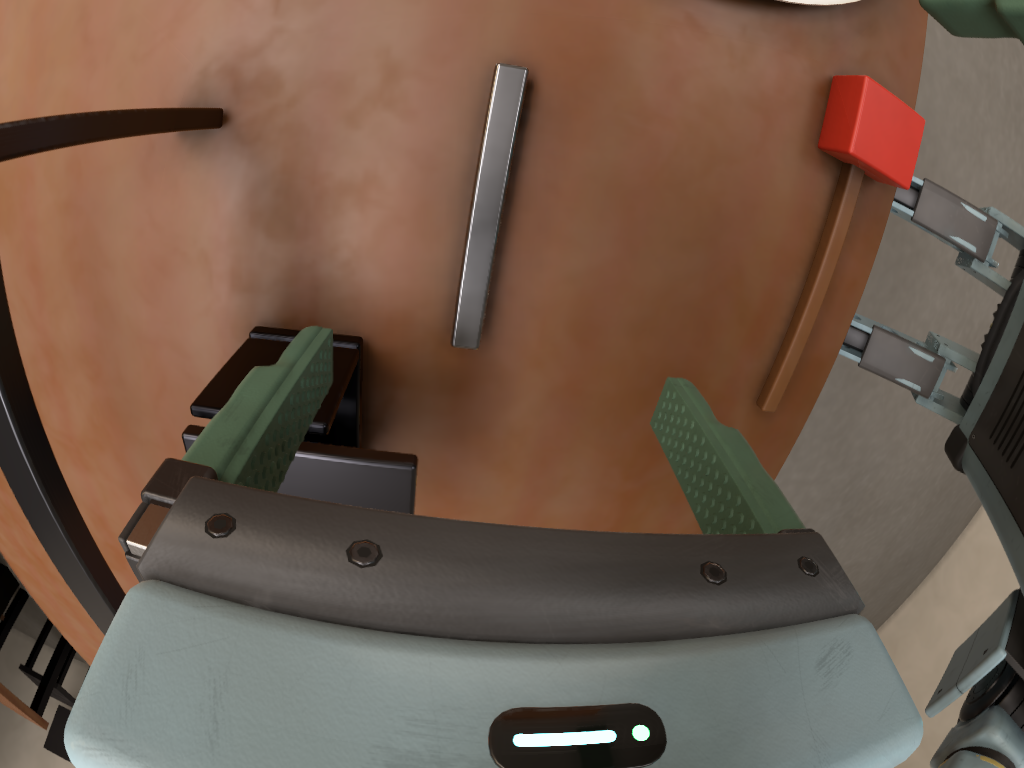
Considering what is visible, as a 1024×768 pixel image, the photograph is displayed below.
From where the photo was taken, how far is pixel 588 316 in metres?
0.23

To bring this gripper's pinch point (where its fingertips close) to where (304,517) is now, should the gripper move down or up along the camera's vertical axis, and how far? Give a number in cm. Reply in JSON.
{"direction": "down", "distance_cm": 2.0}

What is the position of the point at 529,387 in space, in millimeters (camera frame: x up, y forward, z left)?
(-2, 251, -9)

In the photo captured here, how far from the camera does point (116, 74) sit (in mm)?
139

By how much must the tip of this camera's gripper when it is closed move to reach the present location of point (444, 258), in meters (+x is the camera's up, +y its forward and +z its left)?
(0.056, 0.059, 0.028)

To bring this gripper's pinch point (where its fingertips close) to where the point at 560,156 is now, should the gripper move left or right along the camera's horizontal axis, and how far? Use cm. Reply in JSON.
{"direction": "right", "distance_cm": 2.5}

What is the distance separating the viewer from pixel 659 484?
0.975 ft

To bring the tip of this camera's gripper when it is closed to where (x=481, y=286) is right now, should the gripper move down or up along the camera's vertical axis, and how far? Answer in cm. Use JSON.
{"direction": "up", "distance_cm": 4.2}

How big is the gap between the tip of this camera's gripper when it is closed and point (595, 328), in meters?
0.10

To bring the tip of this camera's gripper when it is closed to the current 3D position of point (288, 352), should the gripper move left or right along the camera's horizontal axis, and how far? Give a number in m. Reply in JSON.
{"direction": "left", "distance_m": 0.059}

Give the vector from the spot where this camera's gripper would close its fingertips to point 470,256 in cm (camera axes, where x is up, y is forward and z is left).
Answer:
(5.3, 4.6, 1.5)

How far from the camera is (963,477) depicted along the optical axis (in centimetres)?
168.2

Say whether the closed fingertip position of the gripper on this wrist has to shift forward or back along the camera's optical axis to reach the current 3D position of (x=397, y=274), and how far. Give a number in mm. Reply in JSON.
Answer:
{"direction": "forward", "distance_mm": 61}

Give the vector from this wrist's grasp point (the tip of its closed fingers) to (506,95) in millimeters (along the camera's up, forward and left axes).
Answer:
(114, 13, -1)

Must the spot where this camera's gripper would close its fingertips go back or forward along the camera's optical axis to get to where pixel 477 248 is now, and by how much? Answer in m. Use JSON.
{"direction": "forward", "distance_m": 0.045}

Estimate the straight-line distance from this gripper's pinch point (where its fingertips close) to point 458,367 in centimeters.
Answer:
9.2

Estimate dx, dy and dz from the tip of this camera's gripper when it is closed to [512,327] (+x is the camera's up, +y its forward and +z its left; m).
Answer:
(0.026, 0.080, -0.004)

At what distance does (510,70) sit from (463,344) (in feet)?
0.41
